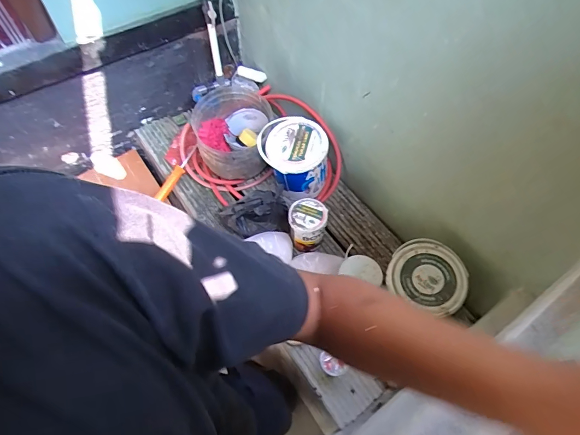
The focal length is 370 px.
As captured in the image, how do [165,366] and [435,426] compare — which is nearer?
[165,366]

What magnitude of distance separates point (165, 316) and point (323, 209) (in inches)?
34.97

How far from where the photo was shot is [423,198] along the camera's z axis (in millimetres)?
1009

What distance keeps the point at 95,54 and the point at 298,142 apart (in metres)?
0.637

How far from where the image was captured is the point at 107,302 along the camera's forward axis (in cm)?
18.3

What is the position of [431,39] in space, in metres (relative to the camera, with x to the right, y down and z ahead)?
(0.257, -0.326, 0.678)

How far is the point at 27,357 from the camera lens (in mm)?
161

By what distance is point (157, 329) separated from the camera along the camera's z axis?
0.686ft

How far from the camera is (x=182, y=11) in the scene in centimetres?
116.3

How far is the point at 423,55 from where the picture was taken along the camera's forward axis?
2.354 feet

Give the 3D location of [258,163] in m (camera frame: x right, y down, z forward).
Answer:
(-0.103, -0.181, 1.233)

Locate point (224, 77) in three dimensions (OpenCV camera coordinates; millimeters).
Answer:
(-251, -539, 1433)

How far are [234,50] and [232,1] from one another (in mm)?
210

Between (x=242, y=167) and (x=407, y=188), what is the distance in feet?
1.700

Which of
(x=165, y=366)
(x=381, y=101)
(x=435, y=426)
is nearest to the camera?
(x=165, y=366)

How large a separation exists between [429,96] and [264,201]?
0.515 m

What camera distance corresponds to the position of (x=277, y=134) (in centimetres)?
116.2

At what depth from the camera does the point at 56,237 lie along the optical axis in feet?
0.535

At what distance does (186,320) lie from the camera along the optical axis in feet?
0.718

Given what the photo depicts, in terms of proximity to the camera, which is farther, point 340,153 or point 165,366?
point 340,153

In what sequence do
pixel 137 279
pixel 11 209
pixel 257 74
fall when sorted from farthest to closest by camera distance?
pixel 257 74
pixel 137 279
pixel 11 209

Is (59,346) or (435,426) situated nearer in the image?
(59,346)

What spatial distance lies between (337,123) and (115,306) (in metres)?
1.055
